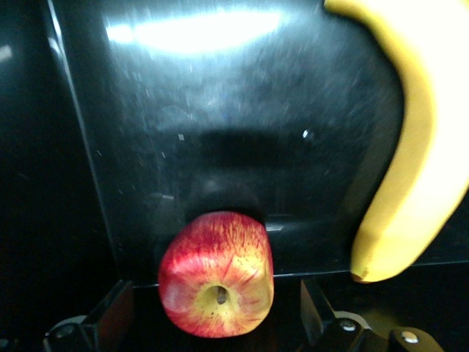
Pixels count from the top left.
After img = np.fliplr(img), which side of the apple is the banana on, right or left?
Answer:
left
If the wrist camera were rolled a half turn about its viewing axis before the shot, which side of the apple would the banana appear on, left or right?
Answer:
left
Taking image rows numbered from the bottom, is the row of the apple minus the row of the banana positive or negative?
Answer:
negative
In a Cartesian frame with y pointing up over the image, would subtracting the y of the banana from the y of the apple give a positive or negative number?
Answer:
negative
